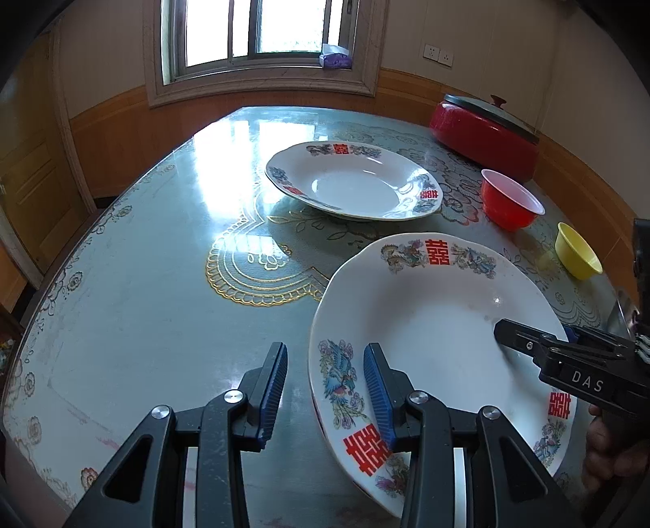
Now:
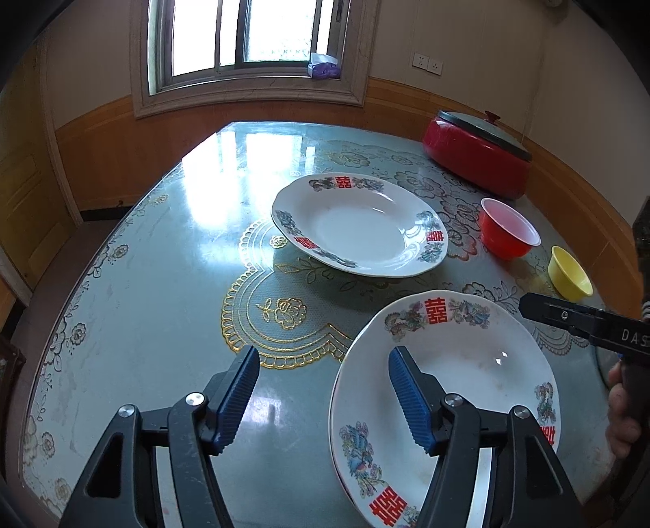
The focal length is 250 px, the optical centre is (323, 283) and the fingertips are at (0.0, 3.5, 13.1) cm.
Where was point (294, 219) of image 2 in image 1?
[287, 175]
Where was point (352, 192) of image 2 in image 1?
[349, 158]
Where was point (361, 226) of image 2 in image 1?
[356, 186]
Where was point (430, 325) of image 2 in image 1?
[430, 265]
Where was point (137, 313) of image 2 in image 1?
[131, 260]
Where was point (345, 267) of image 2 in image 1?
[331, 210]
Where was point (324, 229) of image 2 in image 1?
[317, 186]
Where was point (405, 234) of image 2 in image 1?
[398, 191]
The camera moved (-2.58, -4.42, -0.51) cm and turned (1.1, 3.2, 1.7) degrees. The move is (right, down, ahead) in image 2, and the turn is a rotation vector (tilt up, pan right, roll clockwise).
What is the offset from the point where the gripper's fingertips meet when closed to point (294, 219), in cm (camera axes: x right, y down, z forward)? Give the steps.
In image 1: (287, 175)
Lens distortion: too large to triangulate
Depth by eye ≈ 26.5 cm
Right of the camera = (x - centre x) × depth / focal length = (294 - 323) × 26.5 / 250 = -3.1 cm
Down from the camera = (y - centre y) × depth / focal length = (219 - 283) × 26.5 / 250 = -6.8 cm
From the fingertips = (right, down, depth) - fingertips = (-3.1, -6.8, 26.5) - (0.0, 3.5, 13.1) = (-3.1, -10.3, 13.4) cm
Is that point where the fingertips would close? no
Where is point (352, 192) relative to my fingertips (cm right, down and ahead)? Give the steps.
In image 1: (349, 158)
Lens distortion: too large to triangulate
Depth by eye ≈ 32.5 cm
Right of the camera ≈ 3.9 cm
Down from the camera ≈ -12.4 cm
From the fingertips = (right, down, depth) - fingertips = (3.9, -12.4, 32.5) - (0.0, 3.5, 13.1) = (3.9, -15.9, 19.4) cm
Is that point where the fingertips would close? no
